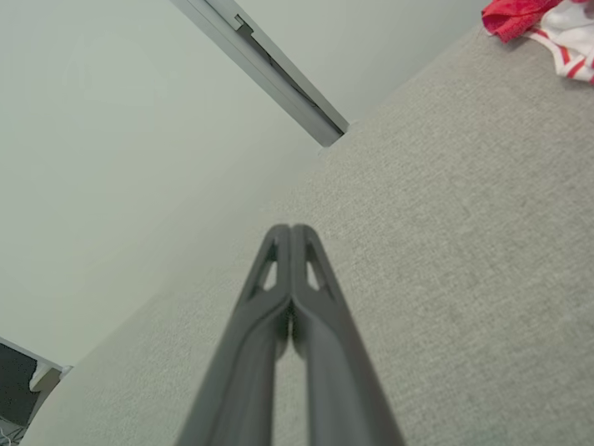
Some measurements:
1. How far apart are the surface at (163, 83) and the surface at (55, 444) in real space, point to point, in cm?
53.9
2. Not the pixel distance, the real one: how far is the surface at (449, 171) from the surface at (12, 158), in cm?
81.8
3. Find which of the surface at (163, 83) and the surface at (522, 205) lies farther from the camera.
surface at (163, 83)
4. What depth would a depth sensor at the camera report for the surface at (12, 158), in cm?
76.4
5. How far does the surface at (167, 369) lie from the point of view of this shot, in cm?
36.5
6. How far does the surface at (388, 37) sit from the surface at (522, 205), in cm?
52.5
